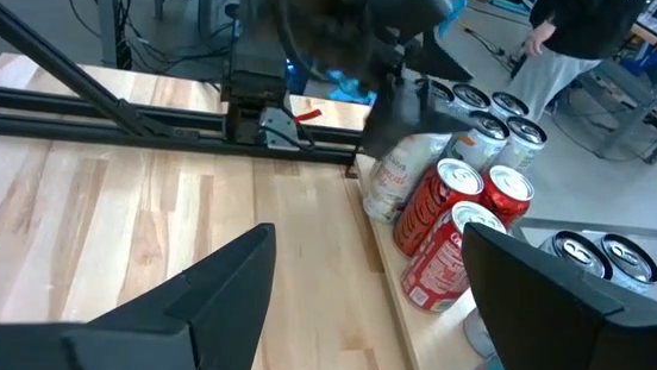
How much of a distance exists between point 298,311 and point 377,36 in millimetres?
302

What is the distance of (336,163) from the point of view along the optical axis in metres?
0.636

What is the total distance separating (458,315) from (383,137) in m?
0.256

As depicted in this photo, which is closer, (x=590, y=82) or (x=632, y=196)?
(x=632, y=196)

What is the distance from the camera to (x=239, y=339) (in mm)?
79

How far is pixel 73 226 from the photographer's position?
1.433 feet

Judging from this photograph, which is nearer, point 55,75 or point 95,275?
point 95,275

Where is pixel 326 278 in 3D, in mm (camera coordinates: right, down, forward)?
(-2, 115, 478)

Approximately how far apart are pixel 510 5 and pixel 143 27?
439.9cm

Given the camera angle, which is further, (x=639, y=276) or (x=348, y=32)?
(x=639, y=276)

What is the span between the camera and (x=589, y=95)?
3.321m

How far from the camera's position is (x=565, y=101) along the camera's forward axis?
3.350m

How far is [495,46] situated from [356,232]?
13.453 feet

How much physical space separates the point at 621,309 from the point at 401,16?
0.272 m

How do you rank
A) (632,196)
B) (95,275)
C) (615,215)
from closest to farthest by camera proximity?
1. (95,275)
2. (615,215)
3. (632,196)

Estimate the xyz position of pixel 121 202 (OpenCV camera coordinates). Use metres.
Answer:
(-0.250, 0.021, 0.476)

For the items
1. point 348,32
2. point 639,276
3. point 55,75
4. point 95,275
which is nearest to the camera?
point 348,32

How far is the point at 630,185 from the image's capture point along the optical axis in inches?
106.04

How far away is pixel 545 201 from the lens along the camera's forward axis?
2.254 meters

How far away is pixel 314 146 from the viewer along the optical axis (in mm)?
618

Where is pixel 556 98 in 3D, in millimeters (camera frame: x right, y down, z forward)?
(2037, -777, 3348)

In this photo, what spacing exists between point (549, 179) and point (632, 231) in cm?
55.1

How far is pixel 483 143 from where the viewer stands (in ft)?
1.427
